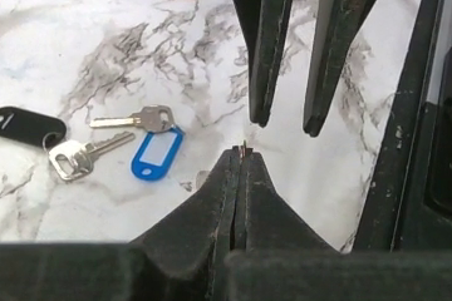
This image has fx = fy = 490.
Shove the black tag at (15, 123) away from the silver key at (155, 119): does it go left or right in this picture?
(a) left
(b) right
-> a
To decrease the gap between the silver key at (155, 119) and the black tag at (15, 123) by moving only the silver key at (155, 119), do I sweep it left or right in the image?
(a) right
(b) left
-> b
Splitting the image down the middle, would the right piece hold less or more of the blue-tagged key at (152, 161) than the left piece?
(a) less
(b) more
-> a
